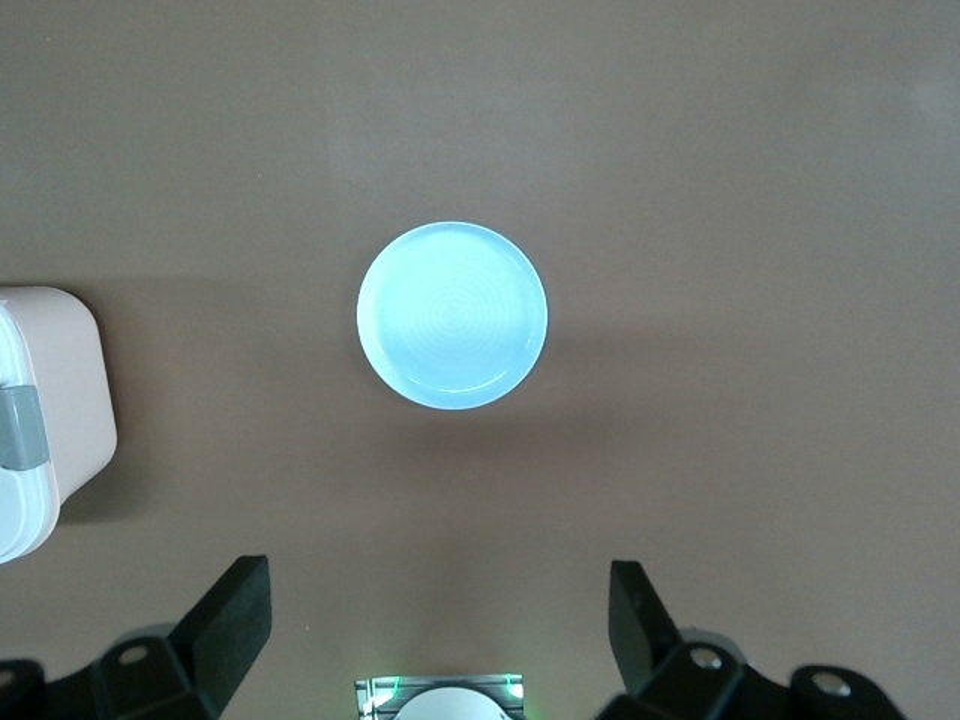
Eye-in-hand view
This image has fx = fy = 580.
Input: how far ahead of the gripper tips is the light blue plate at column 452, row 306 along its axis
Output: 423 mm
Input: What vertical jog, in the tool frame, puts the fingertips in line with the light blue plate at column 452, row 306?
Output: up by 66 mm
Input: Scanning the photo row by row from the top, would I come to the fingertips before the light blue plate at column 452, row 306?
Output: no
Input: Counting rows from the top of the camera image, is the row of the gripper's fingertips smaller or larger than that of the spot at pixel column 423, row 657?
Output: smaller
